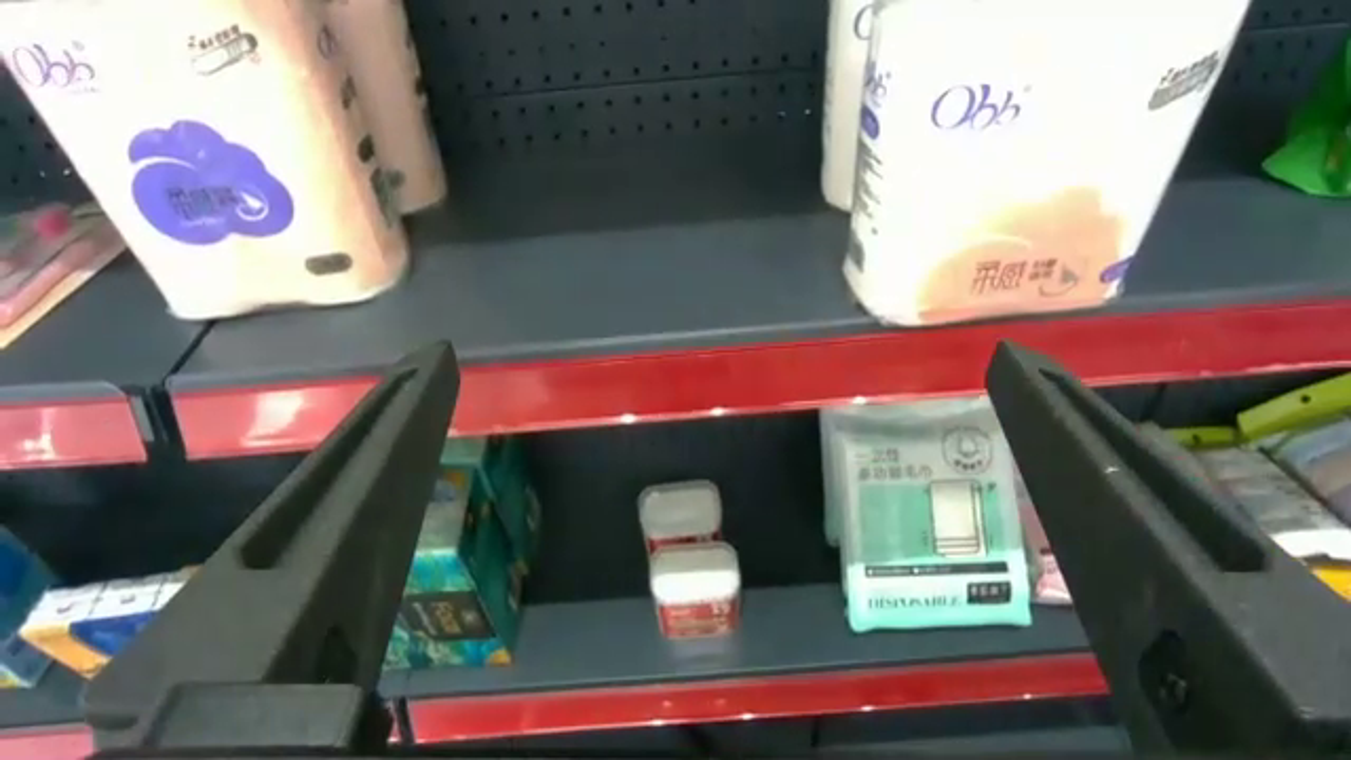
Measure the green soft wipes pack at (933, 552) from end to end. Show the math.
Physical size ≈ 20.0 cm
Edge pixels: (919, 416), (941, 626)
Size in the image = √((941 − 919)² + (626 − 416)²) = 211 px
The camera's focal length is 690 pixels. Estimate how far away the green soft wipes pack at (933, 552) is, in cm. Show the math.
Distance from the camera = focal length × physical size ÷ size in the image = 690 × 20.0 ÷ 211 = 65.4 cm
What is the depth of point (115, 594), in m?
0.590
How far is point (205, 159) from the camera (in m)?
0.378
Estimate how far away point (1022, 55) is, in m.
0.284
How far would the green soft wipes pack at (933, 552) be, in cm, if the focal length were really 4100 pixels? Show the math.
Distance from the camera = focal length × physical size ÷ size in the image = 4100 × 20.0 ÷ 211 = 388.6 cm
